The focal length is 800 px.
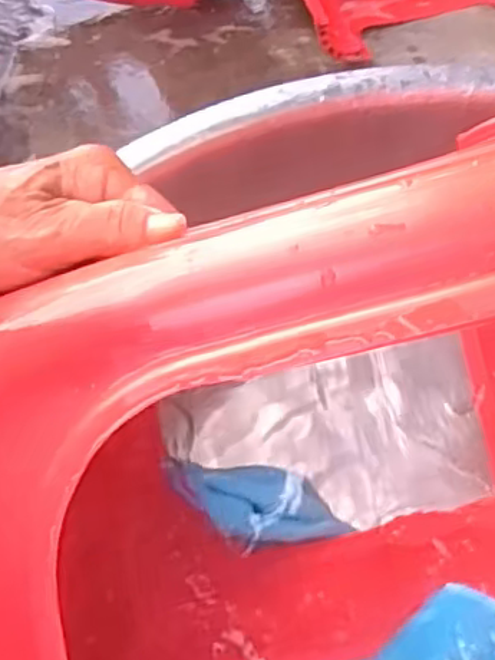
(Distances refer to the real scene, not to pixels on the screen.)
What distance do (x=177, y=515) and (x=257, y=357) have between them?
0.273 meters

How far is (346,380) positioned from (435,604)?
0.628ft

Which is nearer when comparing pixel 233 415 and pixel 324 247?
pixel 324 247

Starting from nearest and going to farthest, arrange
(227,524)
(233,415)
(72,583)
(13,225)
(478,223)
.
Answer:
(478,223), (13,225), (72,583), (227,524), (233,415)

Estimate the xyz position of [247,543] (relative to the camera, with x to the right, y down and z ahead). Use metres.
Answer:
(0.000, 0.137, 0.544)

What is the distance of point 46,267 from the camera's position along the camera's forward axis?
12.33 inches

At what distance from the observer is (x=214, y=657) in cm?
48.8

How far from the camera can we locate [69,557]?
0.490 meters

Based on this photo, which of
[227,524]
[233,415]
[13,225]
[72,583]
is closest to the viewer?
[13,225]

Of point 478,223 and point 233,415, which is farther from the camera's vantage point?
point 233,415

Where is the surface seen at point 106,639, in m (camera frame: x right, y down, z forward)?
(-0.078, 0.171, 0.479)

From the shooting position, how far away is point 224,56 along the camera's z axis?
999mm

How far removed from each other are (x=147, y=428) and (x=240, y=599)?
4.74 inches

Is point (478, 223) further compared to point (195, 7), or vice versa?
point (195, 7)

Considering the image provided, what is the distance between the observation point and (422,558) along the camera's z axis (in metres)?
0.534

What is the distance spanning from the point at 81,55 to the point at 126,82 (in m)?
0.078

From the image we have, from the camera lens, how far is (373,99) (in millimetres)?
581

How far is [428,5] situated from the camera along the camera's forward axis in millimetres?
990

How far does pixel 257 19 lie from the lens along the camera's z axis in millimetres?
1029

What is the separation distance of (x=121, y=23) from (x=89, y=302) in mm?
865

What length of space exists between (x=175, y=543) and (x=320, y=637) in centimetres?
10.3

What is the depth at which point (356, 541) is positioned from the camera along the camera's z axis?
55.5cm

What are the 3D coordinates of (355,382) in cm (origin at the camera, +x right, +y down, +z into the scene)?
(8.7, 4.1, 65.1)
